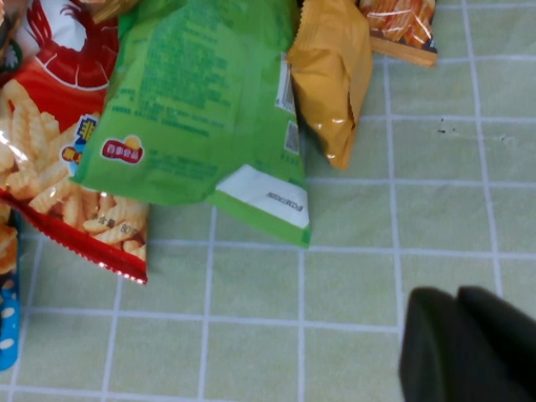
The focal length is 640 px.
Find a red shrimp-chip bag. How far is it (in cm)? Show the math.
Pixel: (18, 157)
Opposite edges: (6, 199), (79, 8)
Size in pixels = sqrt((79 - 6)**2 + (199 - 8)**2) = 204 px
Actual size ~ 10.7 cm
Depth = focal length * actual size / size in pixels = 640 * 10.7 / 204 = 33.6 cm
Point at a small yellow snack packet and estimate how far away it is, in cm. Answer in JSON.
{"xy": [329, 55], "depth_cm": 32.7}
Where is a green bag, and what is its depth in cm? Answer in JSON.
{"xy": [198, 125], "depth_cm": 29.5}
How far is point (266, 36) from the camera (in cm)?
32.8
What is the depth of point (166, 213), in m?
0.37
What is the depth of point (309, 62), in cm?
32.7
